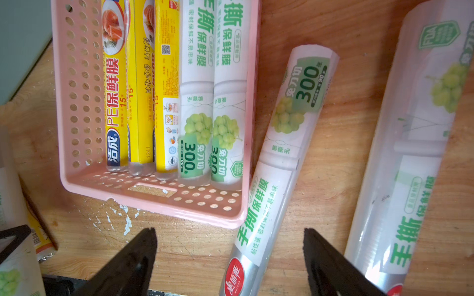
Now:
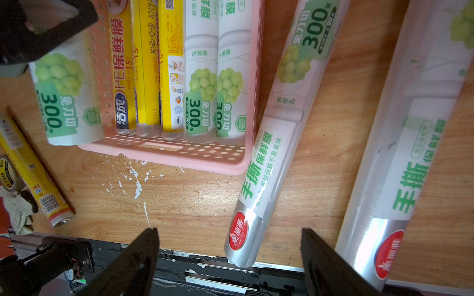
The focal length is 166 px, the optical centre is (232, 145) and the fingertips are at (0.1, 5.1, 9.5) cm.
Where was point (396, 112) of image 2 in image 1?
[388, 166]
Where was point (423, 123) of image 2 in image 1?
[413, 179]
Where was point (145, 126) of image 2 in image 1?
[138, 165]
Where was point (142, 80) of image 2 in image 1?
[136, 119]
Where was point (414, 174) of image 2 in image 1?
[408, 228]
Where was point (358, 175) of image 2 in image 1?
[353, 222]
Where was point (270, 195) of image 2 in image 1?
[267, 243]
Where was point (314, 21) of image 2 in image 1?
[307, 78]
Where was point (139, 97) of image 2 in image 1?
[132, 135]
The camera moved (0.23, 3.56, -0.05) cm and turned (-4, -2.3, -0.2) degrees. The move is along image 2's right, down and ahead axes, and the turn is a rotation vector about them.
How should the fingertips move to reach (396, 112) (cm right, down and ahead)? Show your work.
Same point in image 1: (388, 166)
Lens distortion: small, but non-square pixels can throw off triangulation
Depth: about 15.0 cm
Right of the camera: about 14.9 cm
Down from the camera: about -2.7 cm
Offset = (right, down, depth) - fingertips = (14.9, -2.7, 15.0) - (0.1, 5.1, 9.5) = (14.8, -7.8, 5.5) cm
Between the fingers? no
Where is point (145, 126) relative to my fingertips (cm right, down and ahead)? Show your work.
Same point in image 1: (138, 165)
Lens distortion: small, but non-square pixels can throw off triangulation
Depth: about 24.5 cm
Right of the camera: about -12.8 cm
Down from the camera: about -2.6 cm
Offset = (right, down, depth) - fingertips = (-12.8, -2.6, 24.5) - (0.1, 5.1, 9.5) = (-12.9, -7.7, 15.0) cm
Between the fingers? no
